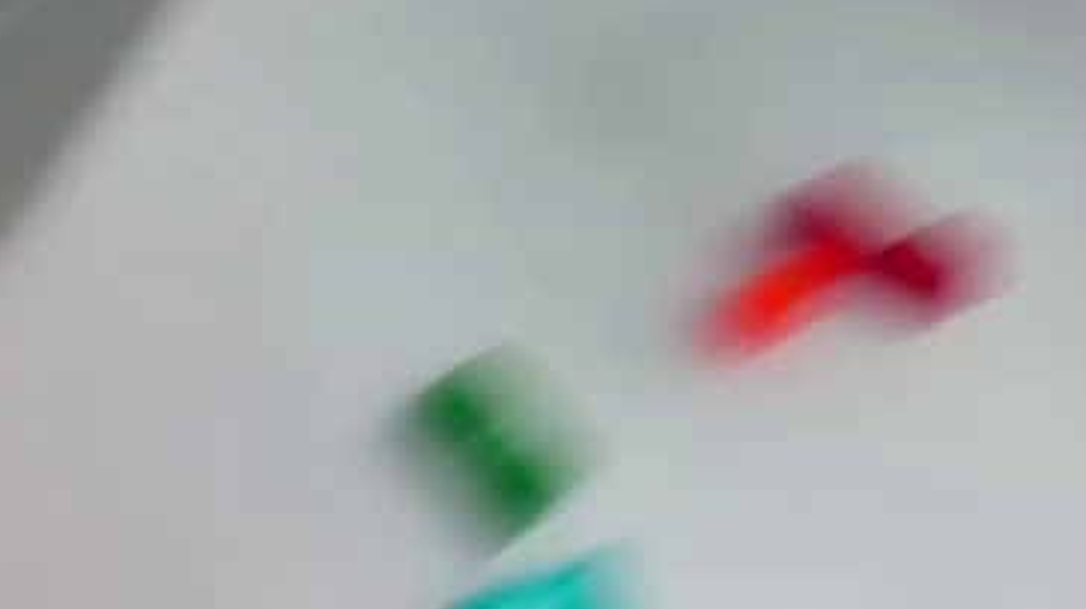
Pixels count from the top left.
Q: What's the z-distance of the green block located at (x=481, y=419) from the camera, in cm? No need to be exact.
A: 35 centimeters
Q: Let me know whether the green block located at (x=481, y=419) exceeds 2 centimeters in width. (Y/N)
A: Y
